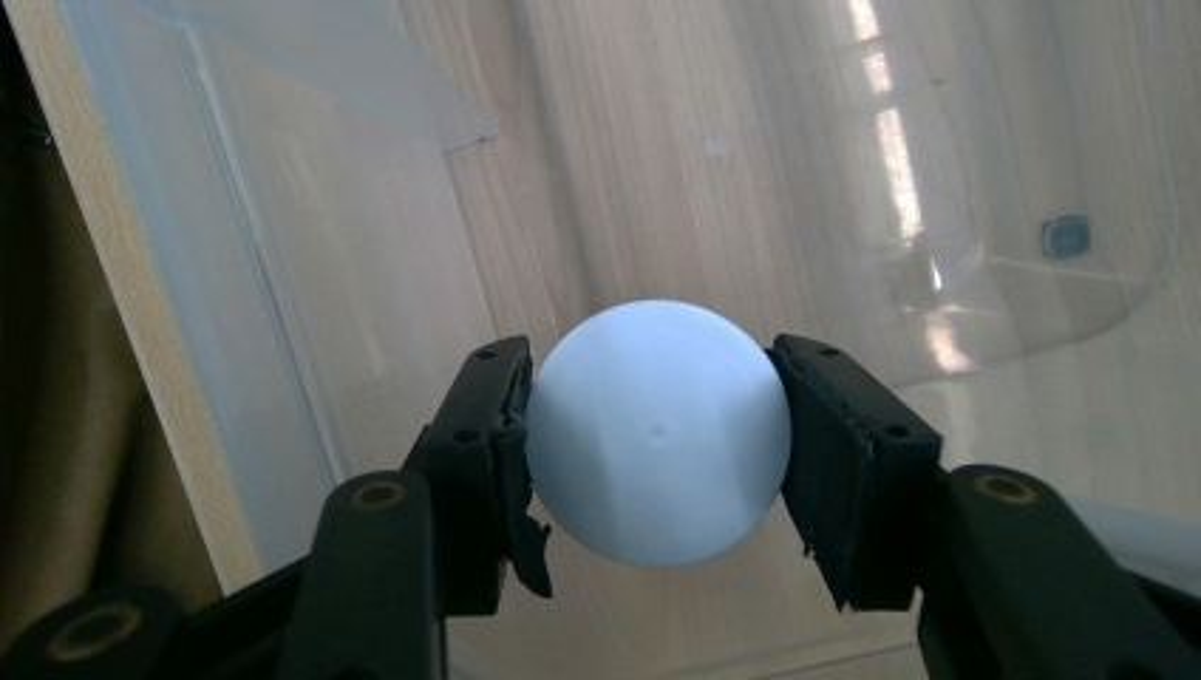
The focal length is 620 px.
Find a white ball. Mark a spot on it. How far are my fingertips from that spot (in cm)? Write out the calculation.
Where the fingertips would meet: pixel (648, 375), depth ≈ 11.2 cm
White ball: pixel (658, 451), depth ≈ 8.7 cm
Forward = object depth - fingertip depth = 8.7 - 11.2 = -2.5 cm
Right of the fingertips ≈ -0.1 cm
Down from the fingertips ≈ 0.9 cm
Distance = √(forward² + right² + down²) = √((-2.5)² + (-0.1)² + 0.9²) = 2.7 cm
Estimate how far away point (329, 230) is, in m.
0.16
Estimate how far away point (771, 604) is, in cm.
17.3
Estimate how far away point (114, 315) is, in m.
0.19
